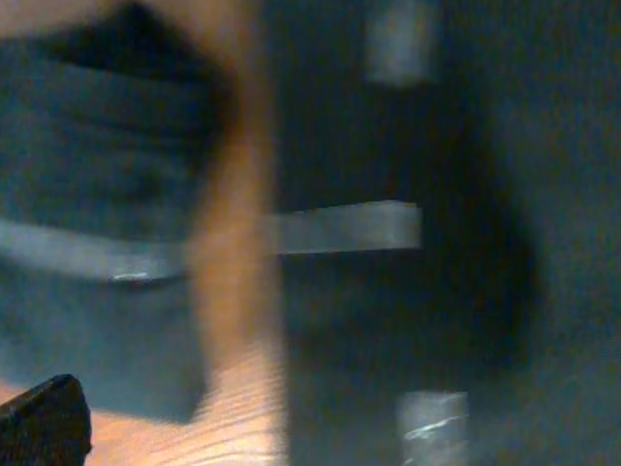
I wonder if pixel column 8, row 444 is further away from the camera than pixel column 357, row 228. Return a boolean.
Answer: False
Measure how far pixel column 8, row 444 and pixel column 357, row 228 are from each other.
Answer: Around 9 cm.
Which has the lower depth value, pixel column 60, row 52 or pixel column 87, row 4?
Answer: Pixel column 60, row 52.
How much distance separates the camera from pixel column 207, row 458?
Answer: Around 24 cm.
